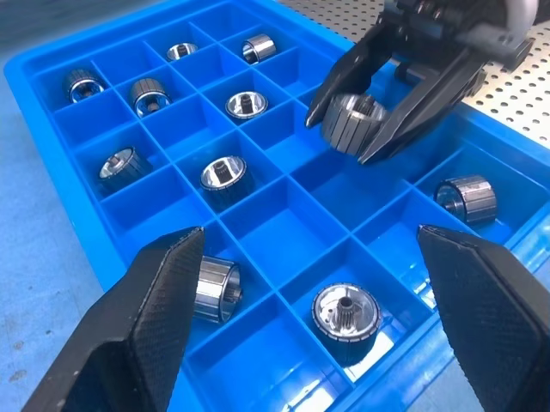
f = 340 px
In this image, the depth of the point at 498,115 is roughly three hundred two millimetres.
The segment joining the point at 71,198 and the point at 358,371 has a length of one hundred eighty-three millimetres.
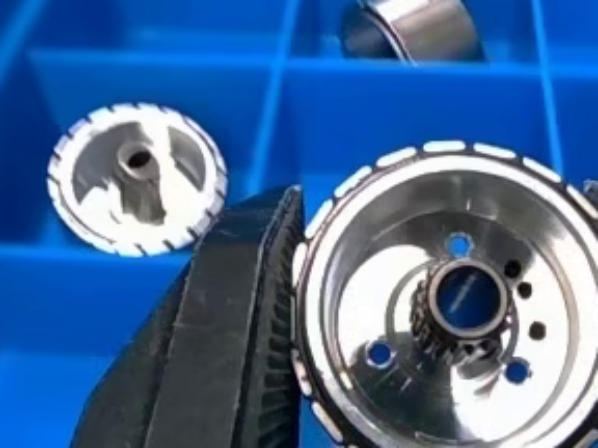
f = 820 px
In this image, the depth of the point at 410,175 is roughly eighty-seven millimetres.
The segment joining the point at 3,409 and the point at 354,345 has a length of ninety-one millimetres.
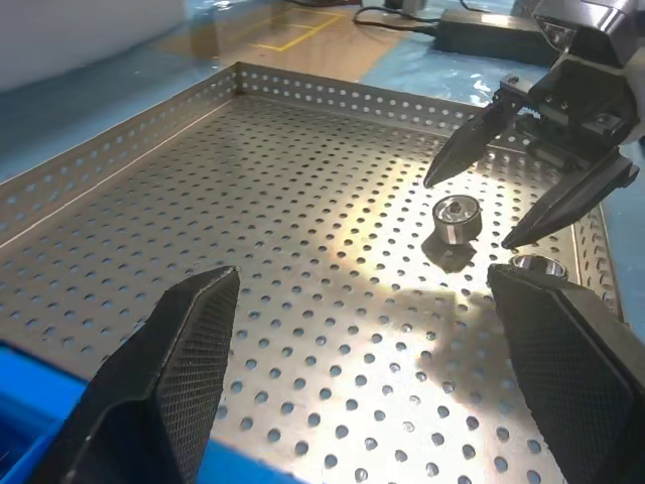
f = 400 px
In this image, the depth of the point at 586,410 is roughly sixty-seven millimetres.
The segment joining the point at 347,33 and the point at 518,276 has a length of seven hundred seventy-eight millimetres.
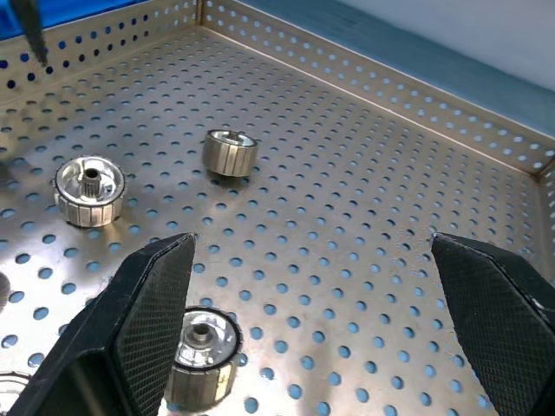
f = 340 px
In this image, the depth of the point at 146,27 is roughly three hundred twenty-nine millimetres.
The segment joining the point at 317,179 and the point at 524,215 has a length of one hundred eighty-eight millimetres.
